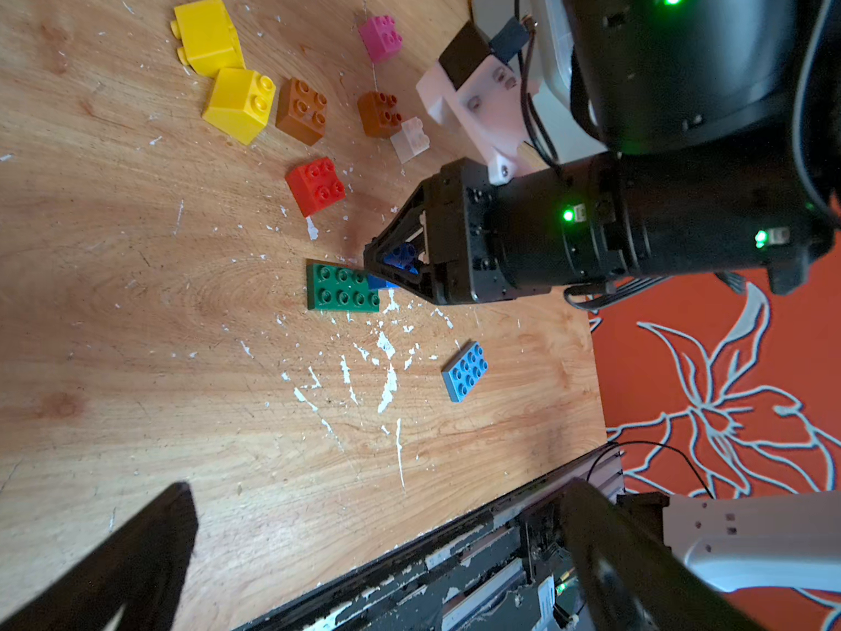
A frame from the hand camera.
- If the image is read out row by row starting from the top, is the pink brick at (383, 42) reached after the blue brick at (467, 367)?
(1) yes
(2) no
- 2
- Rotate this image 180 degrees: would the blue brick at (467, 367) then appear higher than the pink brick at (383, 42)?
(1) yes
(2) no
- 1
